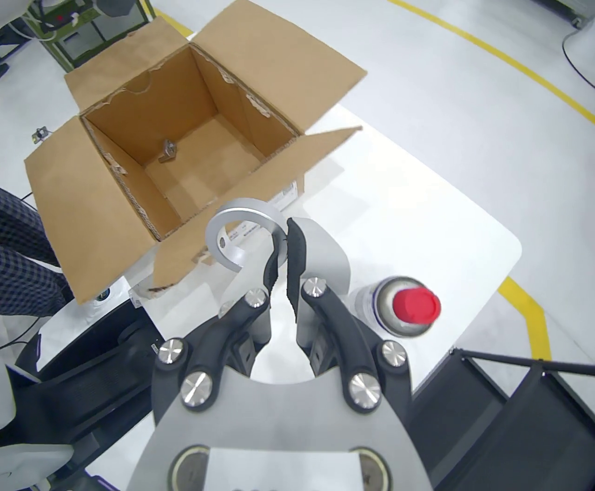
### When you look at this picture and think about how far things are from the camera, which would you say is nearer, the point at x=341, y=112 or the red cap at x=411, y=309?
red cap at x=411, y=309

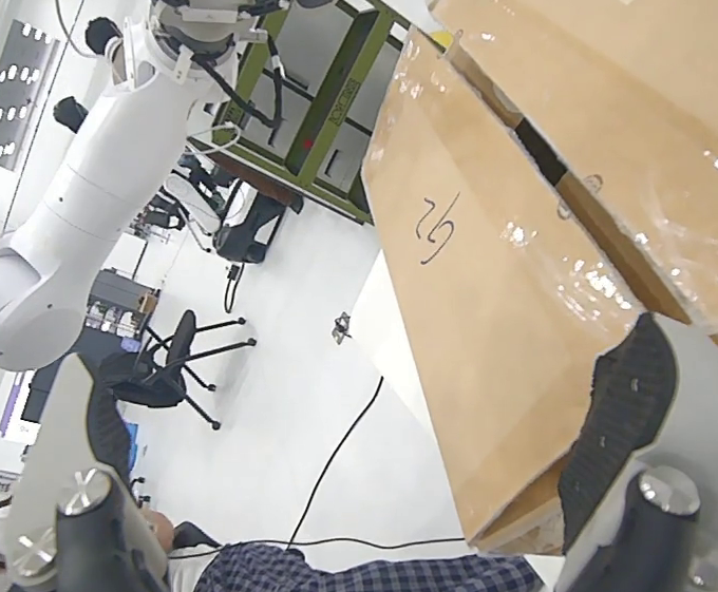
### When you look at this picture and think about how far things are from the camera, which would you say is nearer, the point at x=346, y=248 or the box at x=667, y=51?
box at x=667, y=51

